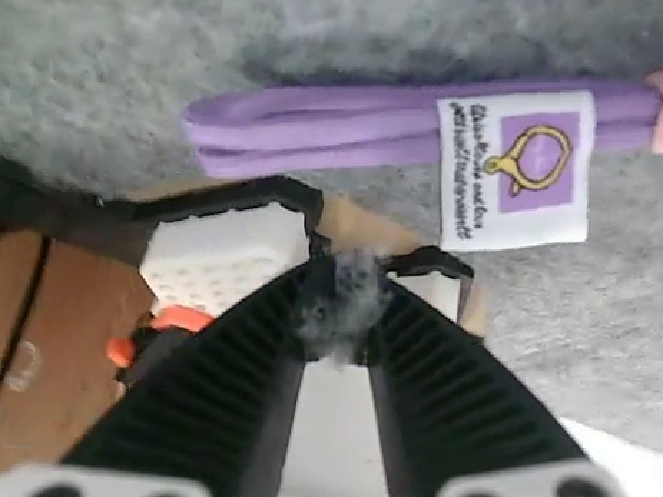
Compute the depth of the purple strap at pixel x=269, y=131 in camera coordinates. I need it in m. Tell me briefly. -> Depth: 0.132 metres.
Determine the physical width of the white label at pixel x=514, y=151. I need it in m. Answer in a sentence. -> I'd say 0.029 metres.
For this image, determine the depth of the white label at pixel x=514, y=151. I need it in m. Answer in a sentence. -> It's about 0.126 metres away.
